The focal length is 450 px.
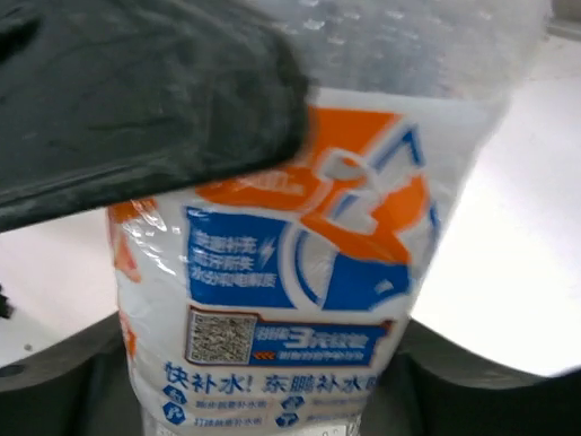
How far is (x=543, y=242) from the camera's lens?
51.6 cm

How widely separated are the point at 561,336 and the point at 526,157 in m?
0.252

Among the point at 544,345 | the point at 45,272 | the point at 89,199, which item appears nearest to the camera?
the point at 89,199

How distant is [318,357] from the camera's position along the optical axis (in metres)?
0.077

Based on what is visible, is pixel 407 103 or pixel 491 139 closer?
pixel 407 103

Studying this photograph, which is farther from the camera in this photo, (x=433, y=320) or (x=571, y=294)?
(x=433, y=320)

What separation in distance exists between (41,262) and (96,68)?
0.788 meters

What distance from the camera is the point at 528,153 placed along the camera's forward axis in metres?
0.599

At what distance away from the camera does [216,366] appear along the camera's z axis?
0.073 m

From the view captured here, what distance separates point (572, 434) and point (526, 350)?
0.495 m

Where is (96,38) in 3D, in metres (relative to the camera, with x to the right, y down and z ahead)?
(-0.022, -0.020, 0.050)

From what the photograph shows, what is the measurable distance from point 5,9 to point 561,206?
23.35 inches

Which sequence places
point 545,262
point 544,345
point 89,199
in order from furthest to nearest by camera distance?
point 545,262
point 544,345
point 89,199

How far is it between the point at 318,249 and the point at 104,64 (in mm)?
41

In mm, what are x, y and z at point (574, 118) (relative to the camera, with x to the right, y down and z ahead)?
(373, -131, 592)

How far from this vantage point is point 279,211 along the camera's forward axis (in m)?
0.069

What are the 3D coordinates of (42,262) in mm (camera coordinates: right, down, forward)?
(-414, 74, 726)

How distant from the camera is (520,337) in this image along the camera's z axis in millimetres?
468

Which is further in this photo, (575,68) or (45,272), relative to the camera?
(45,272)

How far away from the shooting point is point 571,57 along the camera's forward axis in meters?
0.657

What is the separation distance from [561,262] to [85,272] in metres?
0.693

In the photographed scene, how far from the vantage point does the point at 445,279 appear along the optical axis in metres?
0.558

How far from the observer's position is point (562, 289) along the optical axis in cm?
47.3
